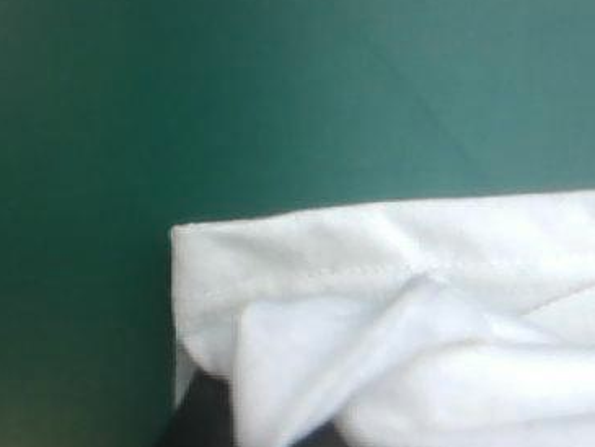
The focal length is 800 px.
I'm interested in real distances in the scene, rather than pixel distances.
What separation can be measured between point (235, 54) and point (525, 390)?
0.304 feet

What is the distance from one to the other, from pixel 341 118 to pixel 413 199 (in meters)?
0.024

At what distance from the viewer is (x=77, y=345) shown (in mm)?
173

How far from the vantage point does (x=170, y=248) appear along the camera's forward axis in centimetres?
17.3

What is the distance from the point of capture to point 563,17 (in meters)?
0.177

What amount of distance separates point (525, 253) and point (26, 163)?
10.9cm

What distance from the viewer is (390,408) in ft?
0.493

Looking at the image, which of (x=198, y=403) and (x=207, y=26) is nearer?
(x=198, y=403)

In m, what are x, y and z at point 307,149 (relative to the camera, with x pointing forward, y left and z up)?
(0.177, -0.002, 0.016)

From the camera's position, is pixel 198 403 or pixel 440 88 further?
pixel 440 88

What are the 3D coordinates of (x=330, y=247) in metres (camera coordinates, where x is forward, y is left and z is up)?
(0.164, -0.007, -0.005)

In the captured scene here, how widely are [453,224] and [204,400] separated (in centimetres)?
8.0

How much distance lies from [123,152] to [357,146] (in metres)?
0.052

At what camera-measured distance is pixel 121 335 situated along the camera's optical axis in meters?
0.173

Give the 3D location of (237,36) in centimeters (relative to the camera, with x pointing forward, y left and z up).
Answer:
(18.1, 1.4, 4.2)

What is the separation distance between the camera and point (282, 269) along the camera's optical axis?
0.539 feet

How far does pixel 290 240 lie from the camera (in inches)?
6.50

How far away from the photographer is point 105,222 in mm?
176

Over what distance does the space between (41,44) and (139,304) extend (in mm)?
65

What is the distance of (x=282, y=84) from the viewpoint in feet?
0.587
